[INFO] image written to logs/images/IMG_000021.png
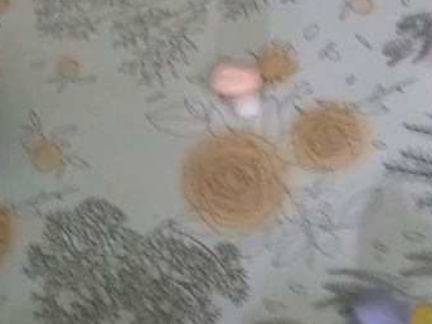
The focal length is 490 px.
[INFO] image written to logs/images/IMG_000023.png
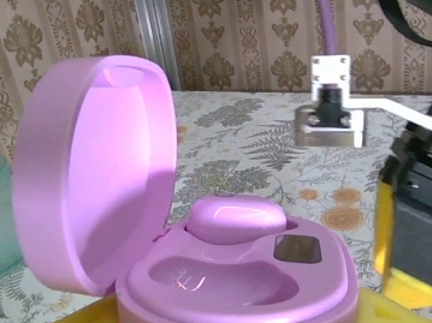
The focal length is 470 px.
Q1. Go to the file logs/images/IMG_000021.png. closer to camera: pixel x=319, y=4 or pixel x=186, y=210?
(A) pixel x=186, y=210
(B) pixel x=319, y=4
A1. A

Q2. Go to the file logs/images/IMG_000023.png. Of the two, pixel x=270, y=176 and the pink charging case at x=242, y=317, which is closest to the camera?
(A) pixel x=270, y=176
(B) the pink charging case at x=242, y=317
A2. B

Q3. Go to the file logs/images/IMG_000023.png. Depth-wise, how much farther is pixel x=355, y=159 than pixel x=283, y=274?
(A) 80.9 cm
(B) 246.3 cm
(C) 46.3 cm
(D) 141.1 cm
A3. C

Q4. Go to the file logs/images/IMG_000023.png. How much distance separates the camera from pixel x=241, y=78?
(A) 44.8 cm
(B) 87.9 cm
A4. B

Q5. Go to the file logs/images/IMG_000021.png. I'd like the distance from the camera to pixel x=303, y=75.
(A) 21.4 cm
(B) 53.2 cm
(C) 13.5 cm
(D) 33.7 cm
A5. A

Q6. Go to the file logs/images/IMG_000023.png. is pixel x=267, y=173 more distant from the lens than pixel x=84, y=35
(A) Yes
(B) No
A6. B

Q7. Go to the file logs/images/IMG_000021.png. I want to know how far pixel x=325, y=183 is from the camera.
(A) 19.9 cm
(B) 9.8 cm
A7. A

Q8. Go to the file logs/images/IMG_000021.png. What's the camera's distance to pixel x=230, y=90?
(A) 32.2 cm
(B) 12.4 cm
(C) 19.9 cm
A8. C

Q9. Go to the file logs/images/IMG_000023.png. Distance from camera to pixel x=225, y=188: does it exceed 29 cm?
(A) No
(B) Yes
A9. B

